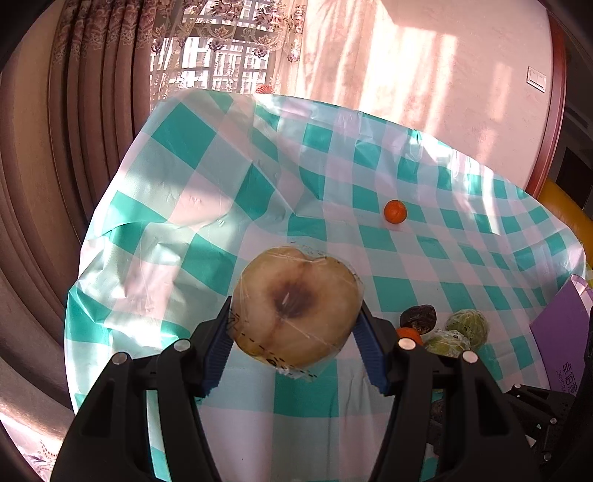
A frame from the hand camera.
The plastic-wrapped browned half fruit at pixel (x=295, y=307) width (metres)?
approx. 0.058 metres
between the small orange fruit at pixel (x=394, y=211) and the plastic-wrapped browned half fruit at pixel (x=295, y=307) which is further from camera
the small orange fruit
